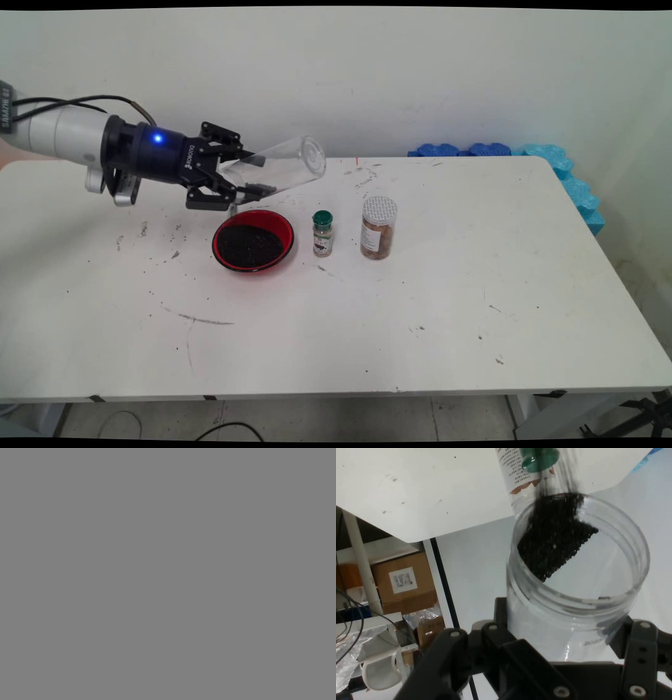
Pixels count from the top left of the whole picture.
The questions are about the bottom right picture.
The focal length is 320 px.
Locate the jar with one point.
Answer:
[583,605]

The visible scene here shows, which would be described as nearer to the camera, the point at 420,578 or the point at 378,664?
the point at 420,578

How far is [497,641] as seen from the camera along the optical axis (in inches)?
5.08

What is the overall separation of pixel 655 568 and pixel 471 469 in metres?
0.74

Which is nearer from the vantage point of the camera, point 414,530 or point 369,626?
point 414,530

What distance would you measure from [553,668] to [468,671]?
0.155ft

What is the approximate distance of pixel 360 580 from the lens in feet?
3.96

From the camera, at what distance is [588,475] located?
0.70m

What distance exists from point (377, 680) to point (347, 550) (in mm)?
1498

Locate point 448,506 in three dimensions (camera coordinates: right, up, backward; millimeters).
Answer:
(-115, 137, -650)

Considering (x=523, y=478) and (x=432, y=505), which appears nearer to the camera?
(x=523, y=478)

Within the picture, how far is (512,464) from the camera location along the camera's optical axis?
38.3cm

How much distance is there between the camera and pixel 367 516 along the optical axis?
0.58m

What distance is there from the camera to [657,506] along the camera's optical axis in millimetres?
983

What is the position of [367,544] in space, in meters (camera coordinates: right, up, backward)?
(-0.525, 0.111, -1.231)

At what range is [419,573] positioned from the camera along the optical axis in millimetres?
1328

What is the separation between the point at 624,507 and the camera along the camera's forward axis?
1.00 m

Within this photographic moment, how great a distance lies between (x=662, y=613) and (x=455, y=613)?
0.67m
